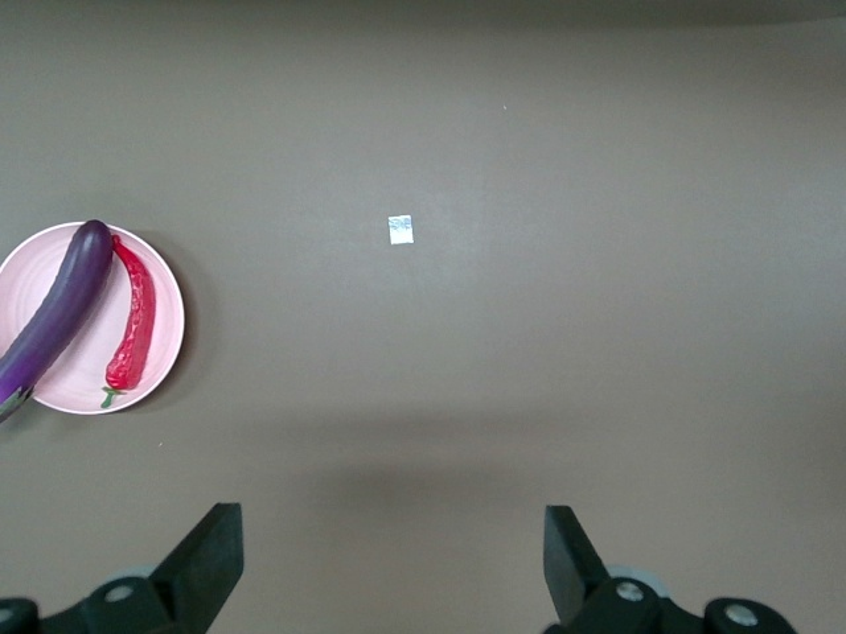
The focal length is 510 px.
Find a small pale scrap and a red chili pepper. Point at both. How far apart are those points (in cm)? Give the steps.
Small pale scrap: pixel (401, 230), depth ≈ 54.9 cm
Red chili pepper: pixel (132, 330), depth ≈ 51.9 cm
Offset in the image plane ≈ 29.3 cm
Depth offset = 54.9 − 51.9 = 3.0 cm
Distance = √(offset in the image plane² + depth offset²) = √(29.3² + 3.0²) = 29.5 cm
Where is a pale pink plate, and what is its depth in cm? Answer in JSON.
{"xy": [169, 317], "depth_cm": 53.7}
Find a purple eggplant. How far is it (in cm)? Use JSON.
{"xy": [58, 311], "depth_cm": 48.9}
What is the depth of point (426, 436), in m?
0.56
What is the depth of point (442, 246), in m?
0.55
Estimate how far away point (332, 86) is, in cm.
54.2
